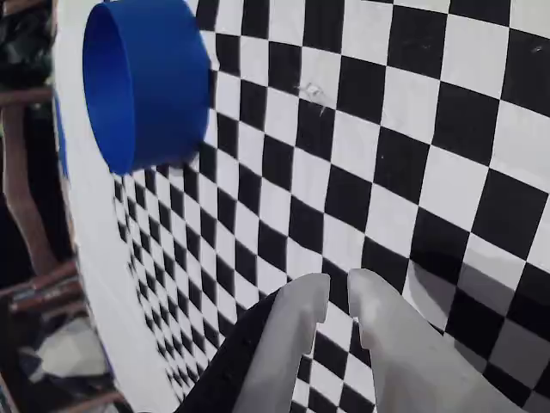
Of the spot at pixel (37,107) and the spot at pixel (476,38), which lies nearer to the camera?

The spot at pixel (476,38).

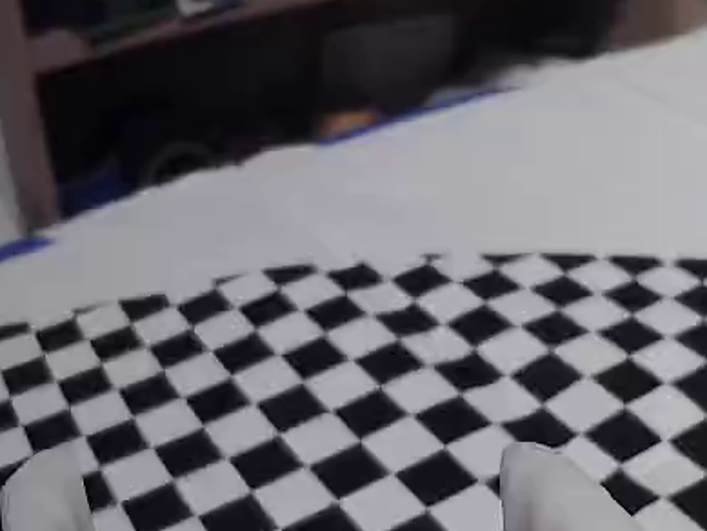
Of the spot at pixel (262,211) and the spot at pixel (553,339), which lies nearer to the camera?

The spot at pixel (553,339).

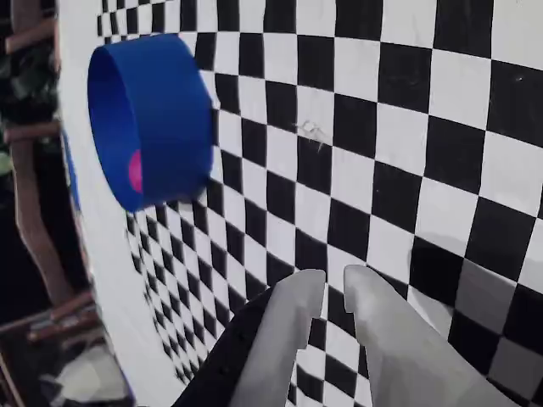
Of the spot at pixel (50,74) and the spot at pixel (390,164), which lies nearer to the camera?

The spot at pixel (390,164).

